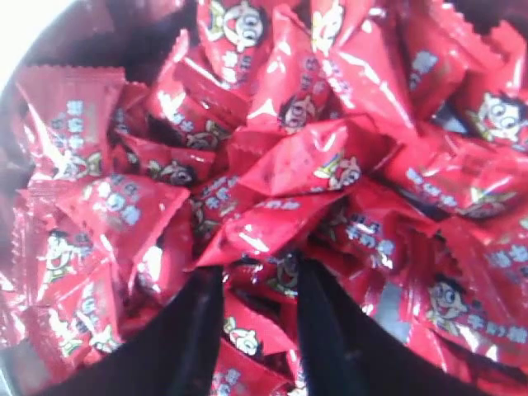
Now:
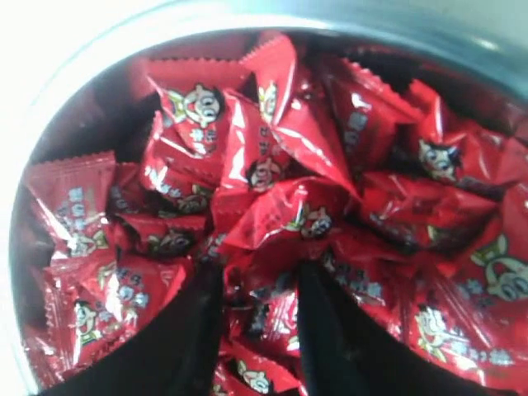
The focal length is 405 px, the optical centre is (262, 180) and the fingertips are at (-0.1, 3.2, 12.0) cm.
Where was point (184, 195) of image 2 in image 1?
[195, 131]
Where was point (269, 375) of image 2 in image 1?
[260, 335]
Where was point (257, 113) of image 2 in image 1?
[308, 41]
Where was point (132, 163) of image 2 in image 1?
[144, 85]
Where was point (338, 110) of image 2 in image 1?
[407, 45]
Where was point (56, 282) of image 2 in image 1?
[30, 208]
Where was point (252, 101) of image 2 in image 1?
[304, 26]
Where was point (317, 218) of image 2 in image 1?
[347, 167]
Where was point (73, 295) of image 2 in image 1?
[48, 224]
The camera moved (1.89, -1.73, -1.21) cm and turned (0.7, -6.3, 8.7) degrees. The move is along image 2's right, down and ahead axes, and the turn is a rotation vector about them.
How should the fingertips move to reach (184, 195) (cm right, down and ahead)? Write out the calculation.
Match in image 1: (195, 131)
Lens distortion: small
Corrected for the turn = (195, 131) rotated by (-0.7, 6.3, -8.7) degrees = (234, 144)
Disparity in y = 144 − 195 = -51 px
Pixels from centre = 144 − 180 = -36 px
Depth = (focal length × move down − pixels from centre × move ahead) ÷ disparity = (405 × (-1.73) − (-36) × (-1.21)) ÷ (-51) = (-700.65 − 43.56) ÷ (-51) = -744.21 ÷ (-51) = 14.6 cm
Right of the camera = (x − centre x) × depth ÷ focal length = (184 − 262) × 14.6 ÷ 405 = -2.8 cm
Down from the camera = (y − centre y) × depth ÷ focal length = (195 − 180) × 14.6 ÷ 405 = 0.5 cm
Offset = (right, down, depth) − fingertips = (-2.8, 0.5, 14.6) − (-0.1, 3.2, 12.0) = (-2.7, -2.7, 2.6) cm
Between the fingers? no
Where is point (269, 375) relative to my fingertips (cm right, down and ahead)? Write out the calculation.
Match in image 1: (260, 335)
Lens distortion: small
Corrected for the turn = (260, 335) rotated by (-0.7, 6.3, -8.7) degrees = (329, 337)
Disparity in x = 329 − 269 = 60 px
Pixels from centre = 329 − 262 = 67 px
Depth = (focal length × move right − pixels from centre × move ahead) ÷ disparity = (405 × 1.89 − 67 × (-1.21)) ÷ 60 = (765.45 − (-81.07)) ÷ 60 = 846.52 ÷ 60 = 14.1 cm
Right of the camera = (x − centre x) × depth ÷ focal length = (269 − 262) × 14.1 ÷ 405 = 0.2 cm
Down from the camera = (y − centre y) × depth ÷ focal length = (375 − 180) × 14.1 ÷ 405 = 6.8 cm
Offset = (right, down, depth) − fingertips = (0.2, 6.8, 14.1) − (-0.1, 3.2, 12.0) = (0.3, 3.6, 2.1) cm
Between the fingers? no
